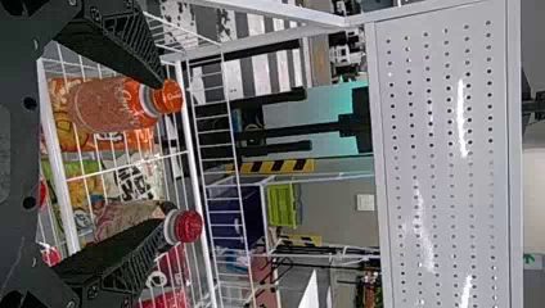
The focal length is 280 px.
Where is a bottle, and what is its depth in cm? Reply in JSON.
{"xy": [115, 105], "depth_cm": 29.9}
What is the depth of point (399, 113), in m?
0.42
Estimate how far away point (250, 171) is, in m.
2.31
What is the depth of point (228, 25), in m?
2.61
